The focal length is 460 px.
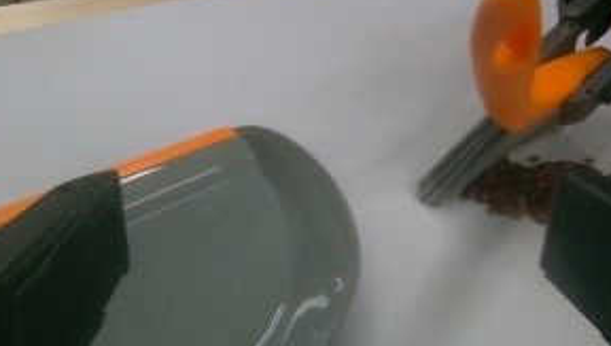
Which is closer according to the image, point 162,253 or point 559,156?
point 162,253

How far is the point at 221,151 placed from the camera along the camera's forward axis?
0.250 meters

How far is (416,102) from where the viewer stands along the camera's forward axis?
0.333 metres

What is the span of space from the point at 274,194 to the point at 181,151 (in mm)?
58

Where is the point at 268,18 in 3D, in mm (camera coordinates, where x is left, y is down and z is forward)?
(34, -140, 410)

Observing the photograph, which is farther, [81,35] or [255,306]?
[81,35]

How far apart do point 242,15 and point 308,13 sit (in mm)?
64

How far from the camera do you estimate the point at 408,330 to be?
0.194 meters

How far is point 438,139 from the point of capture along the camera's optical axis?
301 mm

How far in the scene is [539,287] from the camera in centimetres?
22.0

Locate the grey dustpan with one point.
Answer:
(242, 255)

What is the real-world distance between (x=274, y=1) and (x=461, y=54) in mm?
182

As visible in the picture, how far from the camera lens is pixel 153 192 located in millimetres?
224

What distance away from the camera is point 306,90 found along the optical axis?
1.067 feet

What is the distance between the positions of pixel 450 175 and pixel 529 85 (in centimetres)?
7.3

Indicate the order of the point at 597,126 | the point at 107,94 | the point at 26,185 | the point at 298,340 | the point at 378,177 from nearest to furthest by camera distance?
the point at 298,340, the point at 26,185, the point at 378,177, the point at 107,94, the point at 597,126

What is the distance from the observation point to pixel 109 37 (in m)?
0.347

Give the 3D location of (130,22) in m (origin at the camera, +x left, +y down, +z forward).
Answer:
(0.144, -0.124, 0.370)
